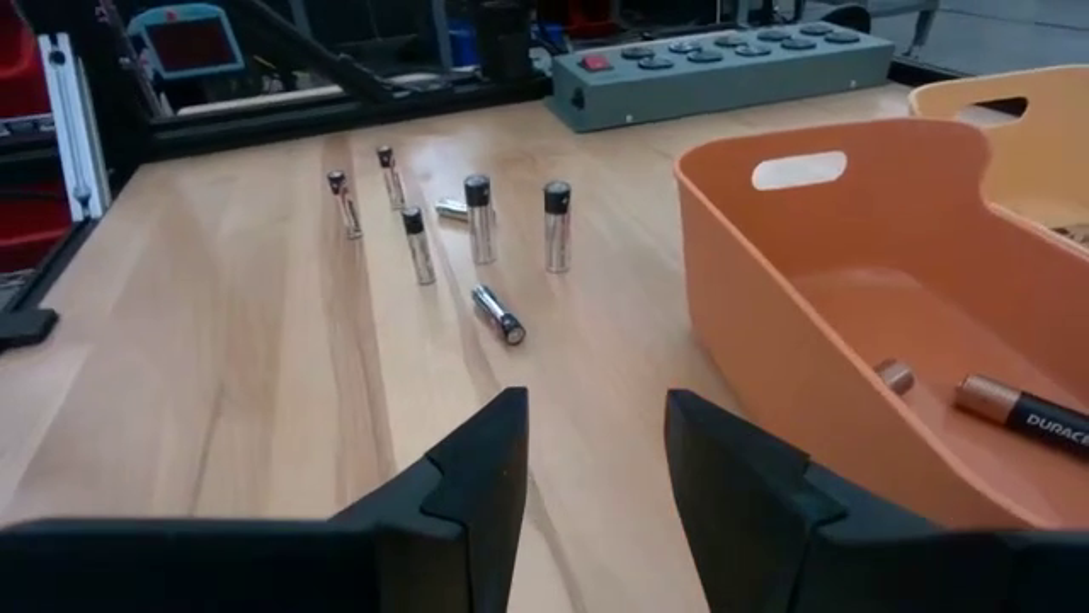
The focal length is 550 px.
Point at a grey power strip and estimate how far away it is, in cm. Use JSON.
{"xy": [630, 84], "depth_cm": 47.0}
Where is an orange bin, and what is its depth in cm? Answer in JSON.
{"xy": [860, 269], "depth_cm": 27.6}
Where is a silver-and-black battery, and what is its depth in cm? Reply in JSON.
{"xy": [504, 324], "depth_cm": 25.8}
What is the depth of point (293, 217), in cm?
38.5
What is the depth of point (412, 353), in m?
0.26
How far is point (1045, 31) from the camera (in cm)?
350.8
